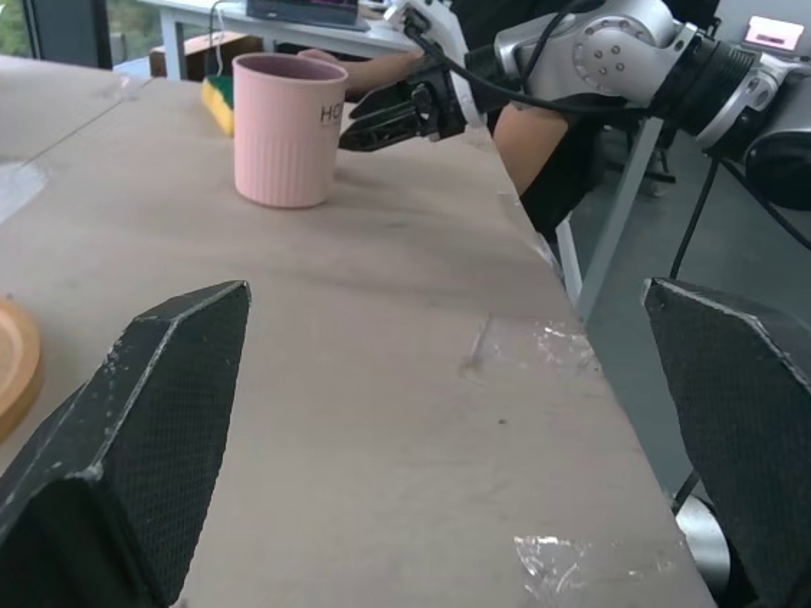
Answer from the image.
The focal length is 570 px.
To fit around the mug, the fingers should spread 0.071m.
Judging from the image, the mug is about 0.109m long.
The distance separating the person and the mug is roughly 0.651m.
The image puts the person at a depth of 0.871m.
